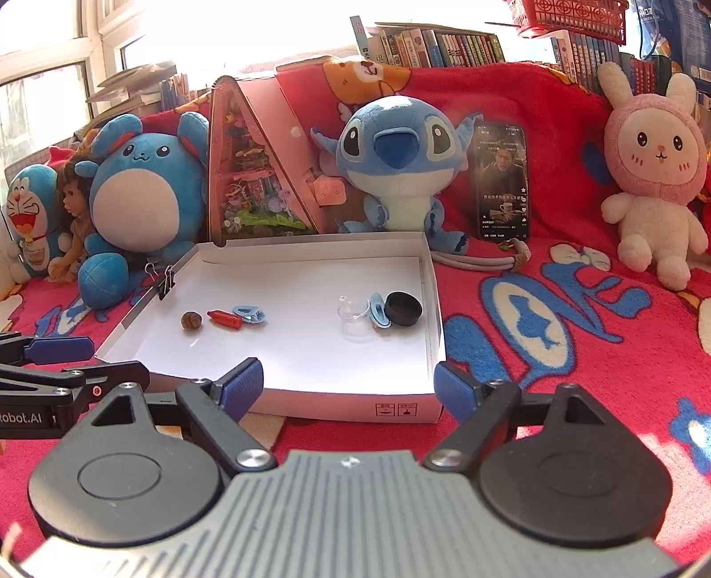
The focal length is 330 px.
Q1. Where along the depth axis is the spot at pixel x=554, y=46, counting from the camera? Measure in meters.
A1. 0.316 m

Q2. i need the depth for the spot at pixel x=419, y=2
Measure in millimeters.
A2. 448 mm

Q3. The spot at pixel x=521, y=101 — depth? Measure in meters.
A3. 0.361 m

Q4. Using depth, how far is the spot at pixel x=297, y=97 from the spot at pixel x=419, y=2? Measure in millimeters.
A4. 337 mm

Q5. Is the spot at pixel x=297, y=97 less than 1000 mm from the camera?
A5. yep

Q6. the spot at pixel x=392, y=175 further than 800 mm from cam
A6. nope

